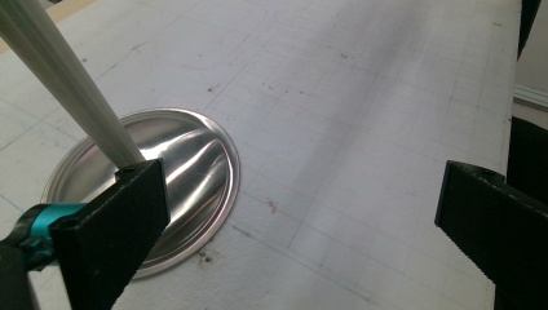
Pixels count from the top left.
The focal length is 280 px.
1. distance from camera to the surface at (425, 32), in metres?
0.325 m.
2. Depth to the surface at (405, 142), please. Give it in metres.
0.236 m.
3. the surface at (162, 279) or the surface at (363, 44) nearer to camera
The surface at (162, 279).
